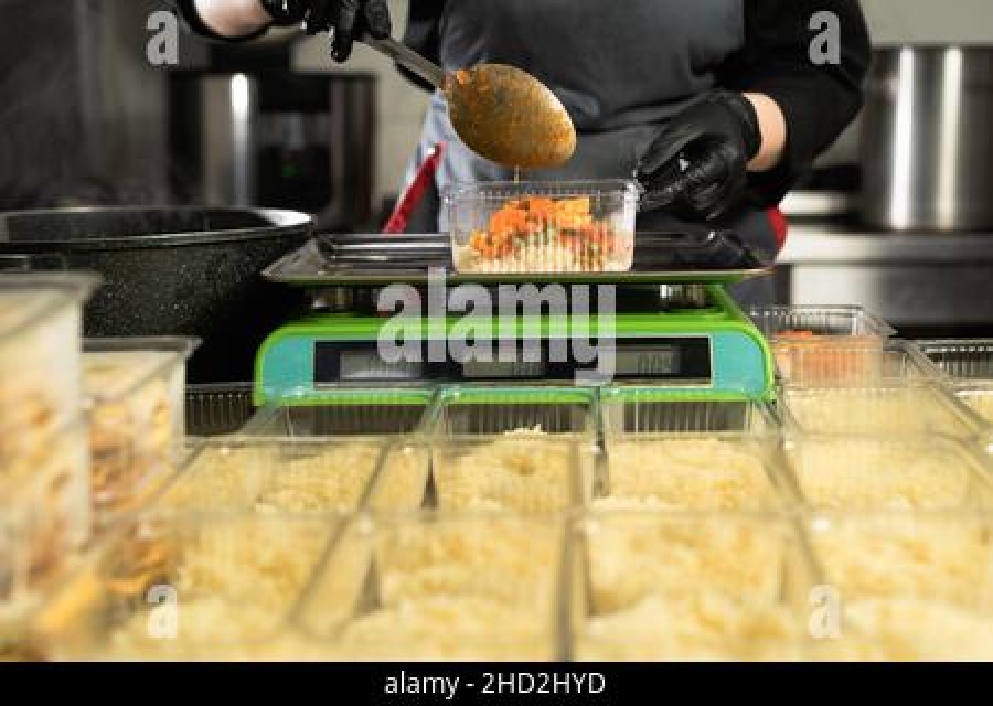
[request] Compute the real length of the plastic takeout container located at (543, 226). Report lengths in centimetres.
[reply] Approx. 13 cm
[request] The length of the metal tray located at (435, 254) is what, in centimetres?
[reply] Approx. 35 cm
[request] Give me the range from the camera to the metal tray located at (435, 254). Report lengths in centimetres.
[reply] Approx. 139 cm
